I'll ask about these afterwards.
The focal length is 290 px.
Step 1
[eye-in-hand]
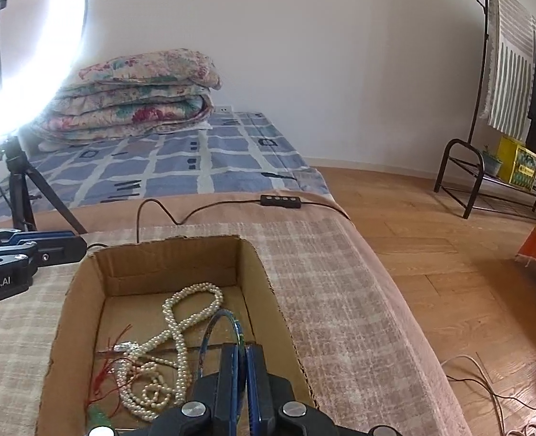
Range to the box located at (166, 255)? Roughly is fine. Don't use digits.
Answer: Twenty-nine centimetres
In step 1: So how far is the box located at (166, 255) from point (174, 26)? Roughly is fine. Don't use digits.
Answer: One hundred forty-two centimetres
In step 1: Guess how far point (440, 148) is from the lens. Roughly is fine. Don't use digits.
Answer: One hundred seventy-five centimetres
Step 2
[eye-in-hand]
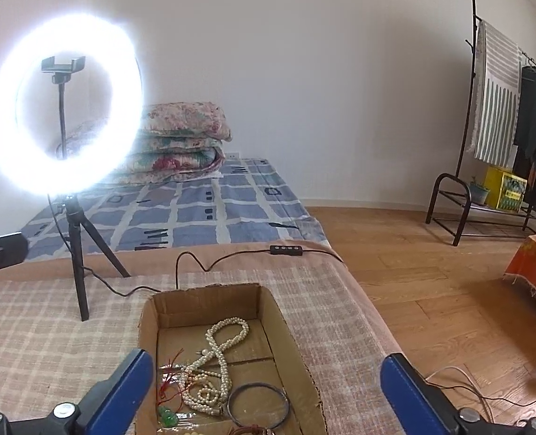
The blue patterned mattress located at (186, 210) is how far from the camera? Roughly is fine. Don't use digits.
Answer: Eighty-seven centimetres
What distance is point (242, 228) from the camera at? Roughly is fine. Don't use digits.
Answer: Seventy-four centimetres
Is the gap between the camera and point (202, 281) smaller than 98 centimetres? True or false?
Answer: True
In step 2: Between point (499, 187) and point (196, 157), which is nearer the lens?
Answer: Point (196, 157)
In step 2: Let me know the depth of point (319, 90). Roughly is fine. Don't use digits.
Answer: One hundred fifty-seven centimetres
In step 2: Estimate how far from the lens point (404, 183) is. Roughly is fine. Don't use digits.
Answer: One hundred eighty-eight centimetres
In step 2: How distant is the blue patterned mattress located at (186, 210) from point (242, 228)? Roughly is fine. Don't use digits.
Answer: Twenty-three centimetres
